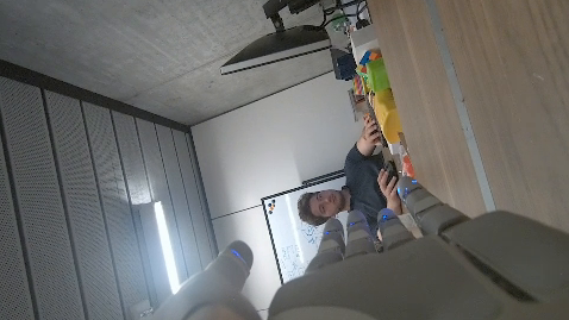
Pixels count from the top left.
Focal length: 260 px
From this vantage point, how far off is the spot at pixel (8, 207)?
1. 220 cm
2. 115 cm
2.
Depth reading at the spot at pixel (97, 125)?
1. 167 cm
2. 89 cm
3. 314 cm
1.
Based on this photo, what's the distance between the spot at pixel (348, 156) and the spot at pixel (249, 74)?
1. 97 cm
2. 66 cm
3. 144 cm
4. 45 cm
1.
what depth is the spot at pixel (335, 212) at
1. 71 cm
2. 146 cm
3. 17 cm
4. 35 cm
2.
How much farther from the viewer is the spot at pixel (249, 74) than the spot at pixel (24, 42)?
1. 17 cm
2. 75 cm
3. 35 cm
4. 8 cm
2.
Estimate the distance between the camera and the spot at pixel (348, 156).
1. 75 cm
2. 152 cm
2.
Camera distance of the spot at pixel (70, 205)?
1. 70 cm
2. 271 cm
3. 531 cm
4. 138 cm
4.
